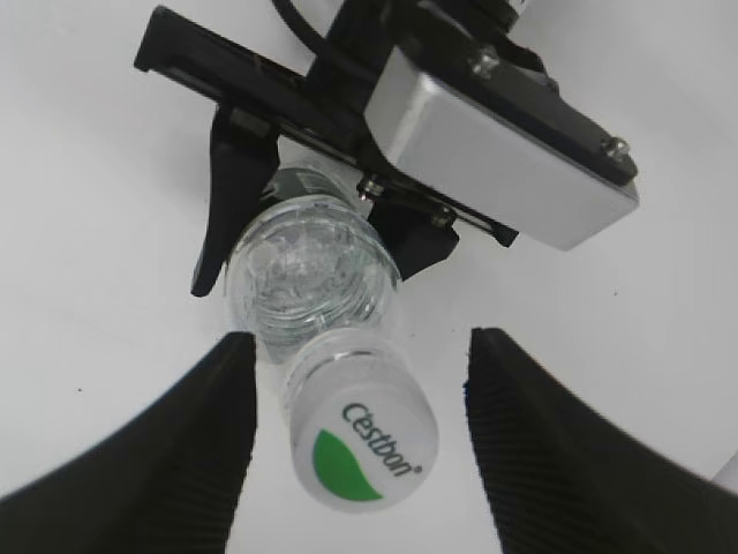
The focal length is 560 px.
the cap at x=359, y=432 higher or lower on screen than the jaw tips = lower
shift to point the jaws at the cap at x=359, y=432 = left by 0.002 m / down by 0.014 m
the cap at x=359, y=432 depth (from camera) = 0.125 m
